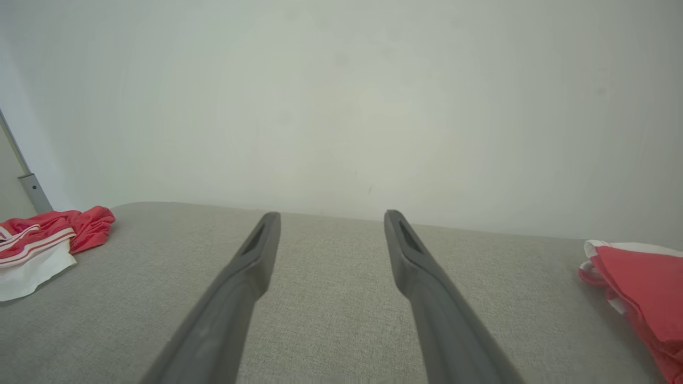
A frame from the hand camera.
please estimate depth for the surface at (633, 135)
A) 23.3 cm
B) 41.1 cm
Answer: B
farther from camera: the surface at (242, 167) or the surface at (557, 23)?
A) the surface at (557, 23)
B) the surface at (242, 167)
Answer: B
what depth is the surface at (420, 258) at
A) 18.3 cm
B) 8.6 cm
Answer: B
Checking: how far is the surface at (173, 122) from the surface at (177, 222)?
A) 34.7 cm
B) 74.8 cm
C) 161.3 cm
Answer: A
